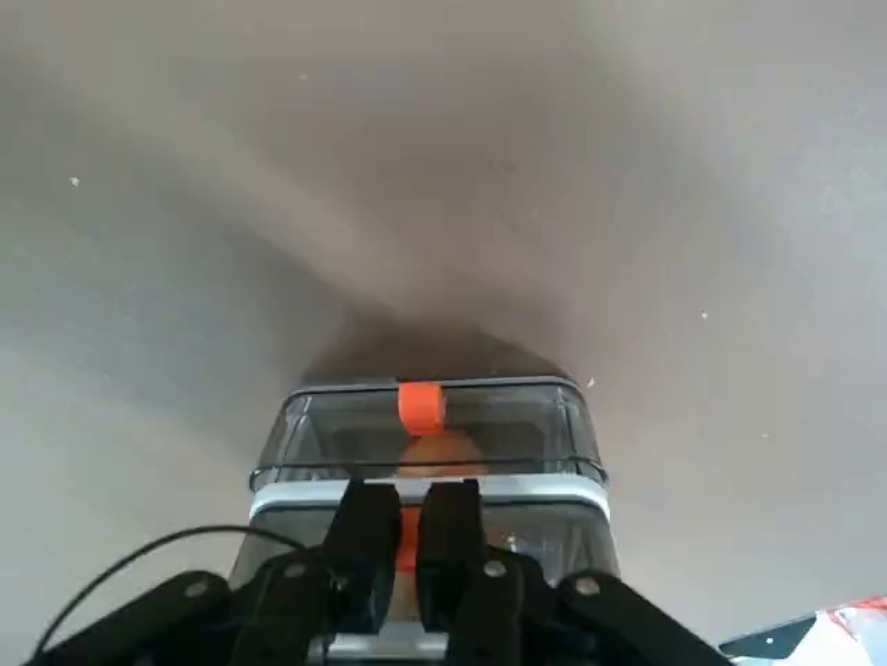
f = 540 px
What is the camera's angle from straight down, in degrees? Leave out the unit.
38
